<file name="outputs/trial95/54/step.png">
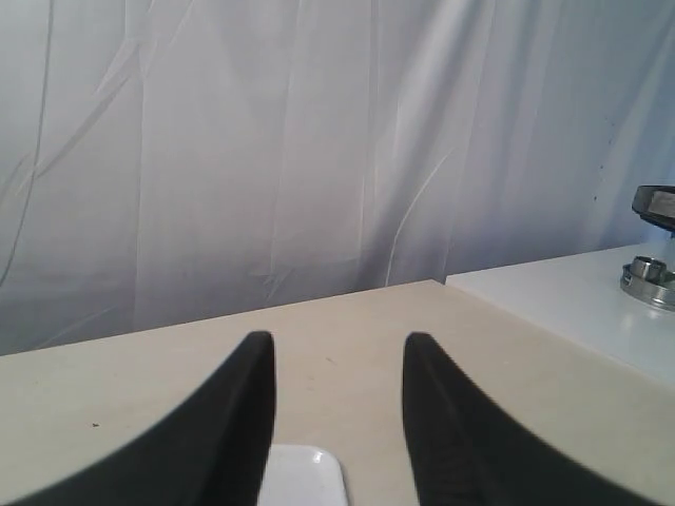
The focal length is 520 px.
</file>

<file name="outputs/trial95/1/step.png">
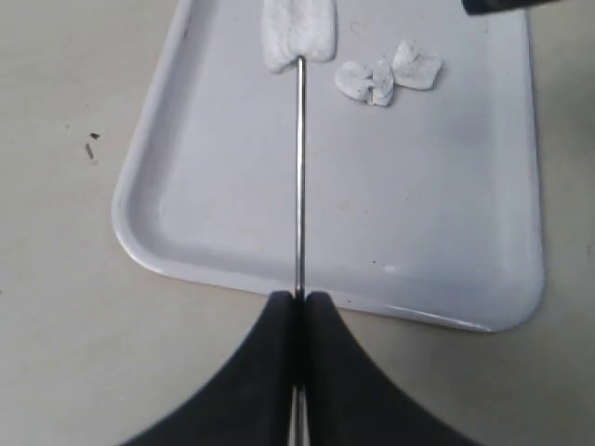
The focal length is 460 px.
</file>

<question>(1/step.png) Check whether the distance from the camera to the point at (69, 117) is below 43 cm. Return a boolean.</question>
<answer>True</answer>
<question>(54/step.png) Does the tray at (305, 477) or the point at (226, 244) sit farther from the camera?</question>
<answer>point at (226, 244)</answer>
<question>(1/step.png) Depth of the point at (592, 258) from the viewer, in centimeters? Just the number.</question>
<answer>22.2</answer>
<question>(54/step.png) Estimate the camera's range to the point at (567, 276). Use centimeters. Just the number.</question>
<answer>101.3</answer>
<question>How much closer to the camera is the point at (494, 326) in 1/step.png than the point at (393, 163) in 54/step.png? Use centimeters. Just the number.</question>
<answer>67.3</answer>
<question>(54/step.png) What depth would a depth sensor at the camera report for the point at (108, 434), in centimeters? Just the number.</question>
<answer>45.5</answer>
